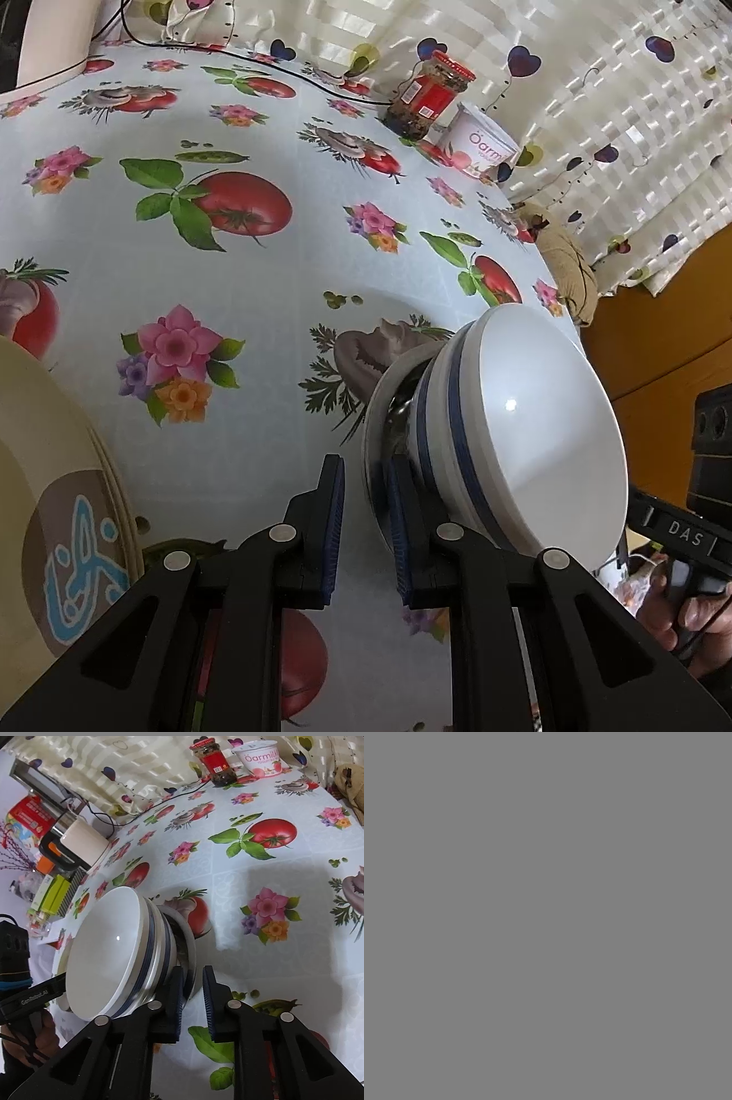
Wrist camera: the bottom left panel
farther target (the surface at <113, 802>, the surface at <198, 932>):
the surface at <113, 802>
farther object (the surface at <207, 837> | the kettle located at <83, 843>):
the kettle located at <83, 843>
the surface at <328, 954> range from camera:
96 mm
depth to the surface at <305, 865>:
139 mm
